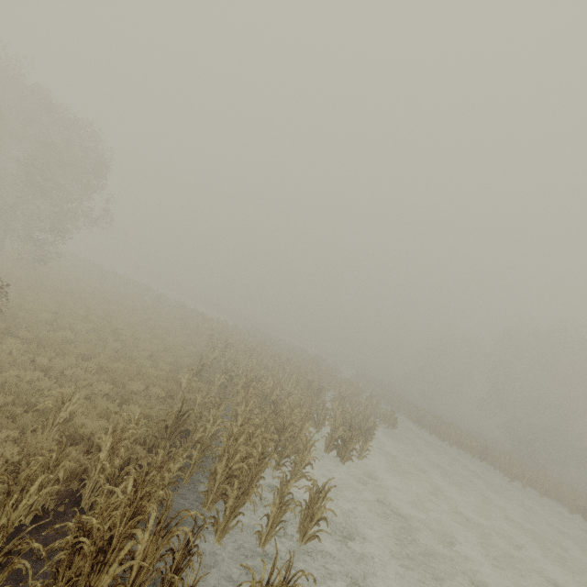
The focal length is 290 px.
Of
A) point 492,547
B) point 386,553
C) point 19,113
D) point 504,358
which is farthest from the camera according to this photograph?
point 504,358

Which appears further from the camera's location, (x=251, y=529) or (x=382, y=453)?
(x=382, y=453)

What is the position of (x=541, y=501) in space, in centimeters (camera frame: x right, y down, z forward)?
(1959, 1640, 2317)

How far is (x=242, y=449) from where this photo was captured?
7.50 meters

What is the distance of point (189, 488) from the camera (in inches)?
298

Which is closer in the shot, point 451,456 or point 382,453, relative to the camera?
point 382,453

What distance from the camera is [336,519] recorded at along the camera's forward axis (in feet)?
30.4

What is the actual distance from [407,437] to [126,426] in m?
24.2

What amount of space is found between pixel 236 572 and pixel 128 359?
943 centimetres

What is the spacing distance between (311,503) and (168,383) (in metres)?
6.93

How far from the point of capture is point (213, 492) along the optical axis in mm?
7059

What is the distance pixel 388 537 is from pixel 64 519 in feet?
30.5

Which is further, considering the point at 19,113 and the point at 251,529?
the point at 19,113

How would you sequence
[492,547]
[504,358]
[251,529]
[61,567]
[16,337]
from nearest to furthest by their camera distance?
[61,567] → [251,529] → [16,337] → [492,547] → [504,358]

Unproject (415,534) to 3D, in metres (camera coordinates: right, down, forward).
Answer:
(4.43, 8.72, 10.62)

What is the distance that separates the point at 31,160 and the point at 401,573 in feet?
93.2

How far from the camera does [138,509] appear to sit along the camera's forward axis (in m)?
4.71

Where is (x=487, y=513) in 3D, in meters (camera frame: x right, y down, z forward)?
(10.41, 11.79, 15.76)

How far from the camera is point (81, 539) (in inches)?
147
